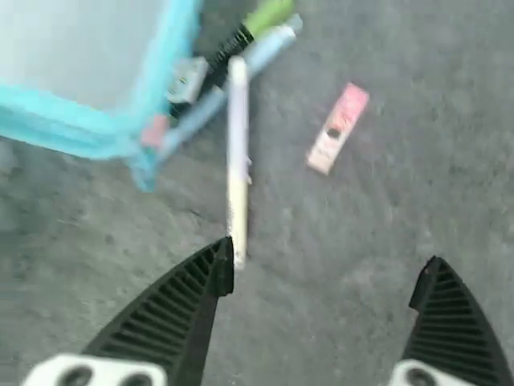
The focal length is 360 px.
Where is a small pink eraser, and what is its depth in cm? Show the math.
Pixel: (338, 129)
Endpoints: (314, 169), (359, 87)
Span in the image = √((359 - 314)² + (169 - 87)²) = 94 px
Real span ≈ 6.2 cm
Depth = focal length × real span / span in the image = 360 × 6.2 / 94 = 23.7 cm
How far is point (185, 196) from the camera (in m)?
0.254
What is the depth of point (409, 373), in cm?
7.3
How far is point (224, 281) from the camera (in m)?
0.115
